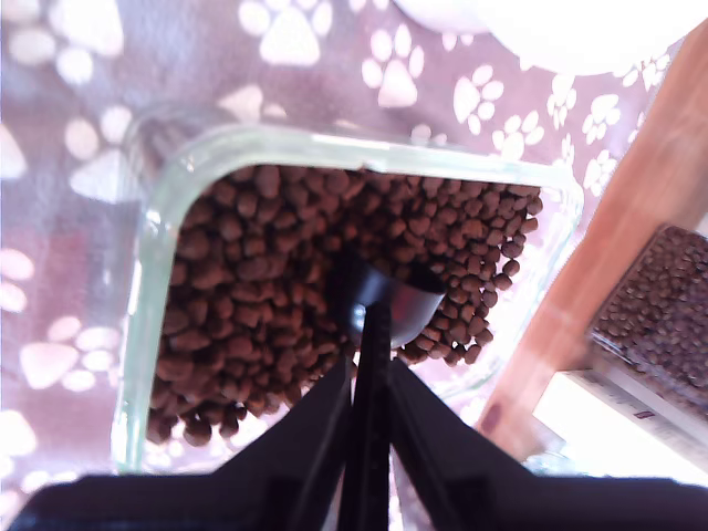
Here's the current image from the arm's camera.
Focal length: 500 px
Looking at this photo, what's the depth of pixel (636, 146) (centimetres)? Around 37.6 centimetres.
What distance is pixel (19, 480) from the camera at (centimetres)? Around 19.4 centimetres.
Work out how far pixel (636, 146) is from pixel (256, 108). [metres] Around 0.313 metres.
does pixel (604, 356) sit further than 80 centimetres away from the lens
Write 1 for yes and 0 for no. 0
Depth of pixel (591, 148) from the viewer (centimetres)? Around 33.3 centimetres.
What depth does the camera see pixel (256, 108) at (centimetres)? Around 18.2 centimetres.
